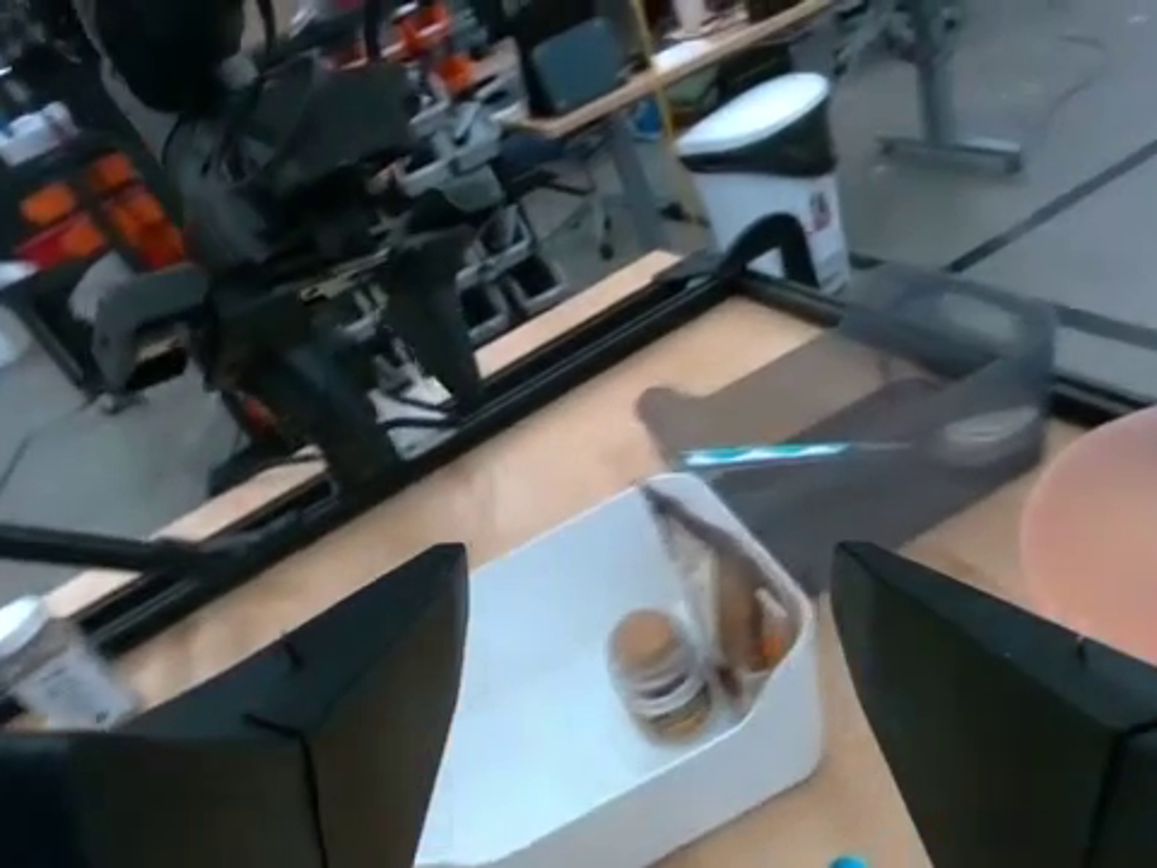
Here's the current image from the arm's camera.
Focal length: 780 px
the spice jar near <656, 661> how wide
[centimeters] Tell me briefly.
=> For the spice jar near <656, 661>, the width is 3.7 cm.
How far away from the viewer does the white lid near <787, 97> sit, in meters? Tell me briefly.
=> The depth of the white lid near <787, 97> is 2.211 m.
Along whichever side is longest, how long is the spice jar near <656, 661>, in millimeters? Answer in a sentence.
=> The actual length of the spice jar near <656, 661> is close to 58 mm.
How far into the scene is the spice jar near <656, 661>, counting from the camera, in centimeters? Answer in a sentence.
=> The distance from the camera to the spice jar near <656, 661> is 33.3 cm.
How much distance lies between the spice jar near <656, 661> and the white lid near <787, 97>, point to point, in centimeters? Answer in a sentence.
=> The white lid near <787, 97> lies at a distance from the spice jar near <656, 661> of about 223.7 cm.
